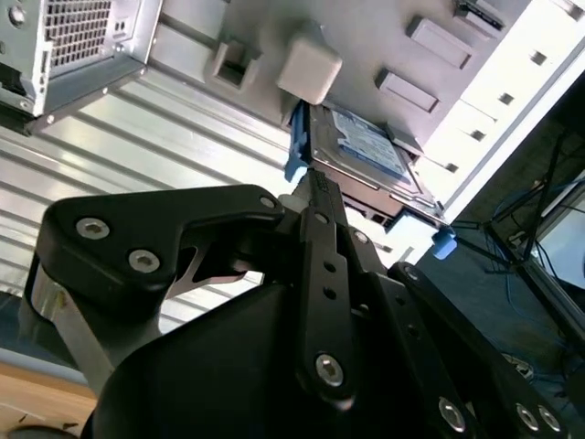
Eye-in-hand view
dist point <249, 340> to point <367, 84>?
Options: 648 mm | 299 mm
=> 299 mm
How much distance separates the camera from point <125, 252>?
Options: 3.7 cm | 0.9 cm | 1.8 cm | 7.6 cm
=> 7.6 cm
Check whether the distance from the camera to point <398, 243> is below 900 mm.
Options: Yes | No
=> Yes
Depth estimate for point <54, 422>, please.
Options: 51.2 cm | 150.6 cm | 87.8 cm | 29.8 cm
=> 87.8 cm
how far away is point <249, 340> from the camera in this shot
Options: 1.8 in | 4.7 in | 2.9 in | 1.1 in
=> 2.9 in
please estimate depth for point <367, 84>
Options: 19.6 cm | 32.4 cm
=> 32.4 cm
